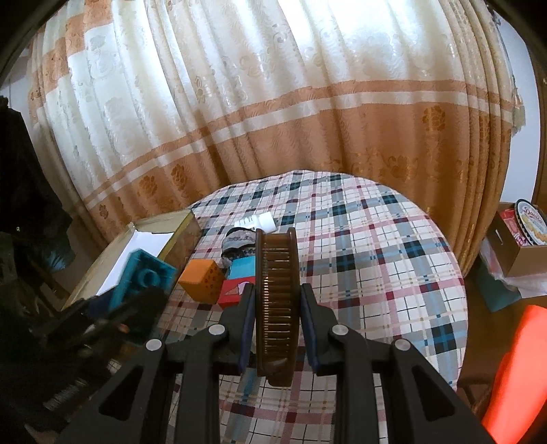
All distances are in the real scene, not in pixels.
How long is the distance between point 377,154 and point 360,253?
42.3 cm

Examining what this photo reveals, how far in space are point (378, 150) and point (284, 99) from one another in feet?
0.966

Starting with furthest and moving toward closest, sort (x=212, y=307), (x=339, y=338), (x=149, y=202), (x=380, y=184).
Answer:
(x=149, y=202) → (x=380, y=184) → (x=212, y=307) → (x=339, y=338)

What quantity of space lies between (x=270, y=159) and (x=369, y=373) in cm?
50.7

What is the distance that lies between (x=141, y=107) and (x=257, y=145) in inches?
14.92

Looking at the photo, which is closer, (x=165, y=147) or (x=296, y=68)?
(x=296, y=68)

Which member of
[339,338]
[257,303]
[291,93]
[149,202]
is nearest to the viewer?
[339,338]

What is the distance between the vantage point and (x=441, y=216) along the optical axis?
0.532m

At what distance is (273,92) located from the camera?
40.3cm

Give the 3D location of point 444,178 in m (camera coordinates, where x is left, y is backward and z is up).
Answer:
(-0.512, -0.467, 0.172)

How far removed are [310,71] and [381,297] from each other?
49.4cm

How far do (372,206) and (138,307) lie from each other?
11.78 inches

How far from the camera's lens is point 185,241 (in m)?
0.323

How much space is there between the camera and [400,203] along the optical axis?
26.5 centimetres

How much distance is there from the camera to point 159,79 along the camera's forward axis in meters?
0.428

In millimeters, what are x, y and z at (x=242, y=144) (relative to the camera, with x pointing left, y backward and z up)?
(84, -498, 232)

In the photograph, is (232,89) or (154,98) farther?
(154,98)

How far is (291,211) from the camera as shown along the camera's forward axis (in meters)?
0.350

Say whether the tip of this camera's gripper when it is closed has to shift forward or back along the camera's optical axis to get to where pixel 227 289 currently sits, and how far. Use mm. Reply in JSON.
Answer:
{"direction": "forward", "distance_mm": 77}

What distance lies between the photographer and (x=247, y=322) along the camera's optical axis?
0.084m

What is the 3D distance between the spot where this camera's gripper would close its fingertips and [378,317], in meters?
0.099

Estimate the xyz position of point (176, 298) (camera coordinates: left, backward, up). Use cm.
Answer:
(13.9, -26.1, -8.8)

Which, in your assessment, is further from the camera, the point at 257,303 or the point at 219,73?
the point at 219,73

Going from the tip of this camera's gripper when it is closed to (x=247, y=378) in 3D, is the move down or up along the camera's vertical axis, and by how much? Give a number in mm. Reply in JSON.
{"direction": "down", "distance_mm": 88}

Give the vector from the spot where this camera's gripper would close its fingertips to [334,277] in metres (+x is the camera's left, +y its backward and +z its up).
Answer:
(-0.061, -0.086, -0.008)

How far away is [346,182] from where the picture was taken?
1.171 feet

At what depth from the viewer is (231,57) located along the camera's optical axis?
0.344 metres
